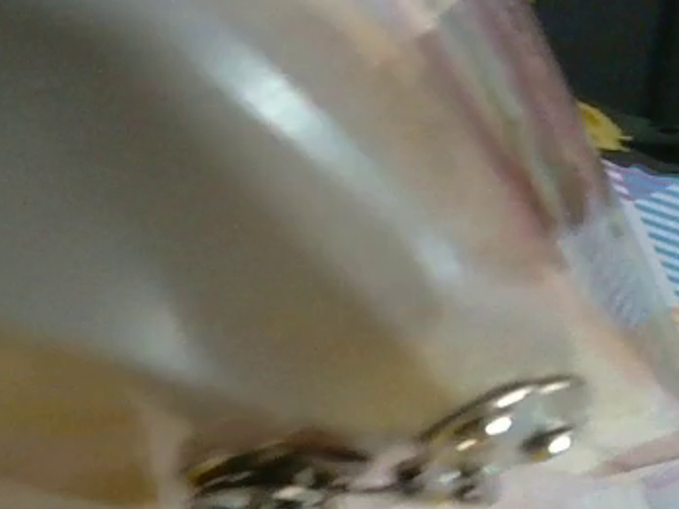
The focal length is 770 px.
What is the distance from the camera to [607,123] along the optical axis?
21.8 centimetres

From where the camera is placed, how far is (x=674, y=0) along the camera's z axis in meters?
0.209

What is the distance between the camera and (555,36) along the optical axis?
21.5 centimetres

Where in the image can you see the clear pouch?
(143, 229)

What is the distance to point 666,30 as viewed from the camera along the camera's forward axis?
0.684ft
